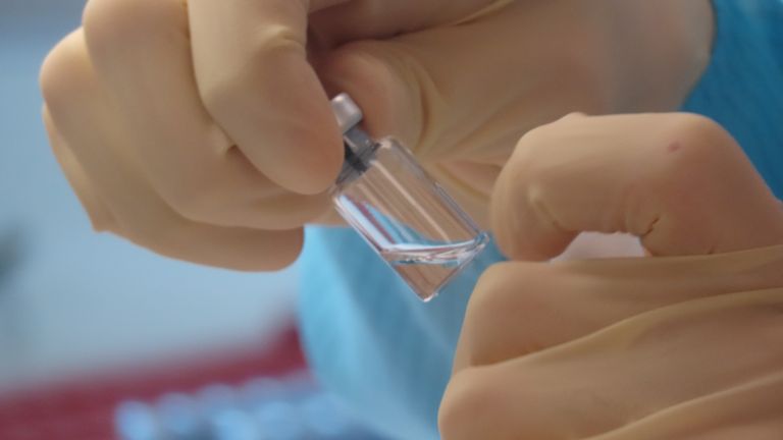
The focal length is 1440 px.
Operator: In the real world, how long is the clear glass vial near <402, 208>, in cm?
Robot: 3.5 cm
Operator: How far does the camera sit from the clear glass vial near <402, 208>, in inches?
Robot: 9.3 in
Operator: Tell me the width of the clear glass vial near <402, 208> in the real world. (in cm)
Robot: 1.5 cm
